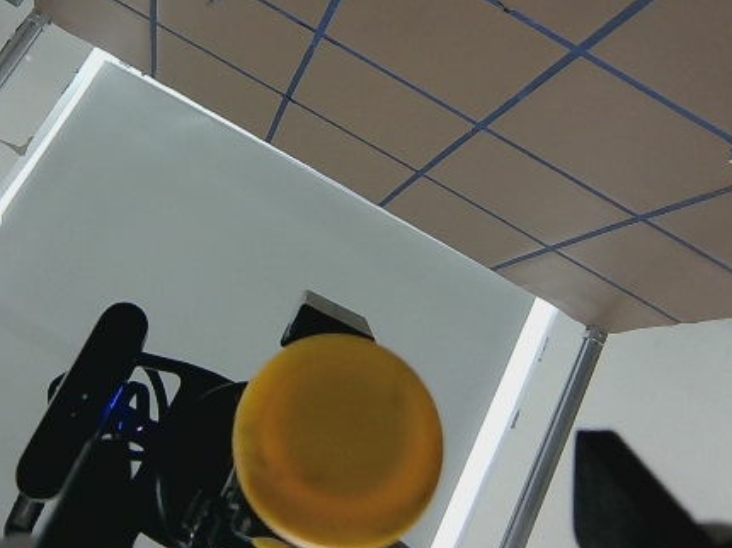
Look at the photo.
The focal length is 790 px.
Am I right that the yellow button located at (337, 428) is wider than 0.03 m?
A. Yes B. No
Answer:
A. Yes
